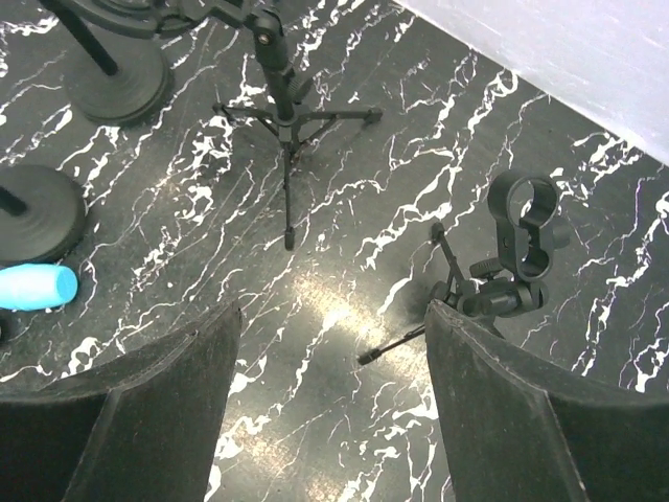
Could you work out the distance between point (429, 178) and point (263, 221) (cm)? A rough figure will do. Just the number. 18
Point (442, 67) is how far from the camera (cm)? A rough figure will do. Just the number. 47
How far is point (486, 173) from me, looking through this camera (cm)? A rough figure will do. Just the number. 44
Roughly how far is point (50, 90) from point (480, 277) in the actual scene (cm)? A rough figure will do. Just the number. 50
